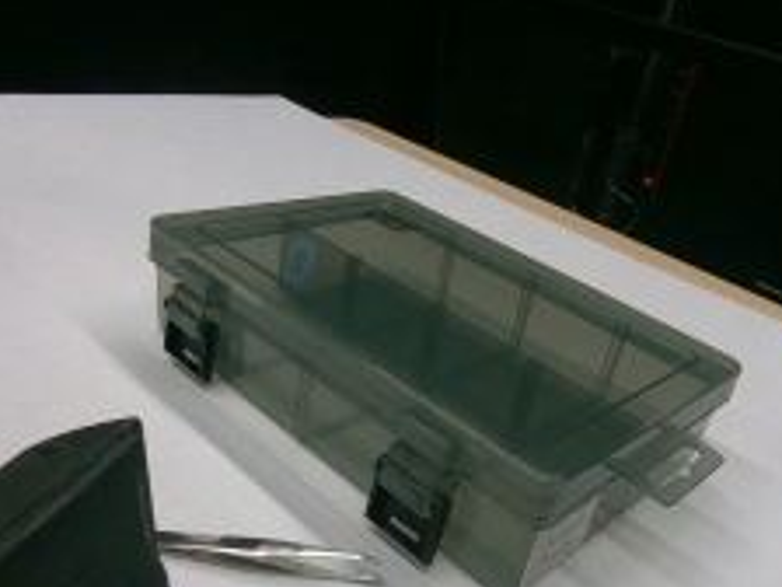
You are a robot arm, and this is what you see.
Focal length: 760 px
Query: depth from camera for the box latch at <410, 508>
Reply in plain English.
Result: 8.7 in.
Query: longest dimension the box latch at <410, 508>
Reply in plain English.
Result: I'd guess 1.5 in.
